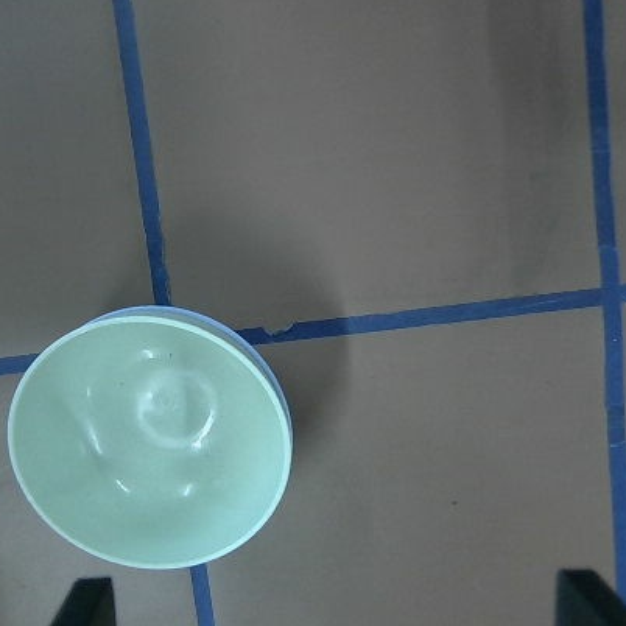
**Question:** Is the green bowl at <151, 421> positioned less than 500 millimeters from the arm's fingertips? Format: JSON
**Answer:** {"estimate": true}

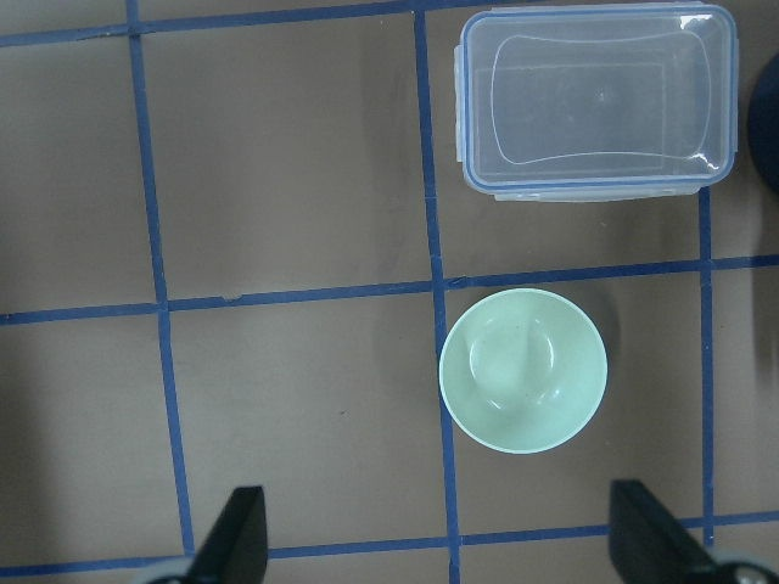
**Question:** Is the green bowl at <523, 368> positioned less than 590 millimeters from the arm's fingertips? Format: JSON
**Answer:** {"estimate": true}

